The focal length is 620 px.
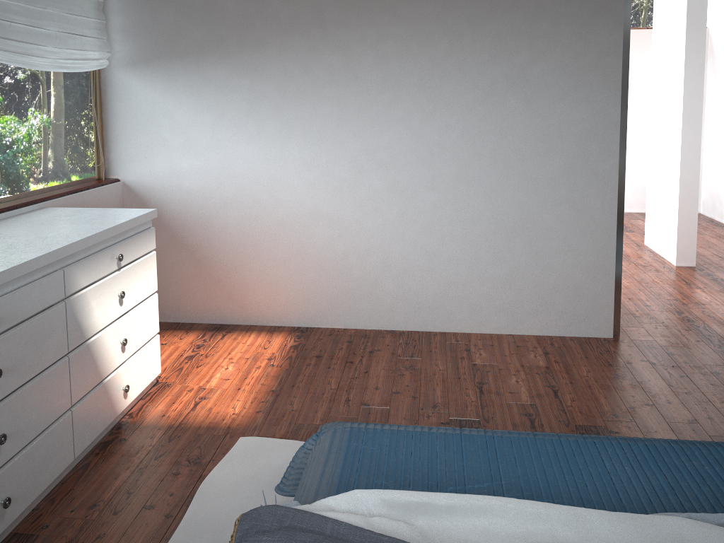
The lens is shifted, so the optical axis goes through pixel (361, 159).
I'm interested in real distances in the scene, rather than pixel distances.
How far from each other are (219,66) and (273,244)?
1139 millimetres

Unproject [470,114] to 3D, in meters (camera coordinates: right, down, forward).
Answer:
(0.63, -0.26, 3.58)

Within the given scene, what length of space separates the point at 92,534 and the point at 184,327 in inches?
72.6

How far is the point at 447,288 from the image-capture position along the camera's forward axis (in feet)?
12.1

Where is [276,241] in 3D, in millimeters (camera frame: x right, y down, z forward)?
(-529, 504, 3797)

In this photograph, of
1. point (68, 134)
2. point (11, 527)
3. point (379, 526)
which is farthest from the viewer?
point (68, 134)

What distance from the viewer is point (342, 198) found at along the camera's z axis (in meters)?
3.72

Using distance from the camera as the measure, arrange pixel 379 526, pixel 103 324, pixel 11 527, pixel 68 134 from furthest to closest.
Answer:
pixel 68 134 > pixel 103 324 > pixel 11 527 > pixel 379 526

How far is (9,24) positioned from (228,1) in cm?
120

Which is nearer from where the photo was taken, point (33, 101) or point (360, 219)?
point (33, 101)

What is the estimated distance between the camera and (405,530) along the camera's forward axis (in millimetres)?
1480

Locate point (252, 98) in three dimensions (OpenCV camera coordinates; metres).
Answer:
(-0.66, -0.37, 3.73)

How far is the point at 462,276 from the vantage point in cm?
369

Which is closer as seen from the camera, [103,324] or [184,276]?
[103,324]

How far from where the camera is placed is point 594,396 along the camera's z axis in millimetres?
2913

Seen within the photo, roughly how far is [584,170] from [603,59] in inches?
25.0

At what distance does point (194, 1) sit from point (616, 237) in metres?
2.85

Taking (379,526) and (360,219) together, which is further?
(360,219)

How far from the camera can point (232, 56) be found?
3715 millimetres

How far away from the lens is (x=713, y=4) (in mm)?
7078

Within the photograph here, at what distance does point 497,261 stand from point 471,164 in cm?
60

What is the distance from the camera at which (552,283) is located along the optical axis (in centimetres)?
363

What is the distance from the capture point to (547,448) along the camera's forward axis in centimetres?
196
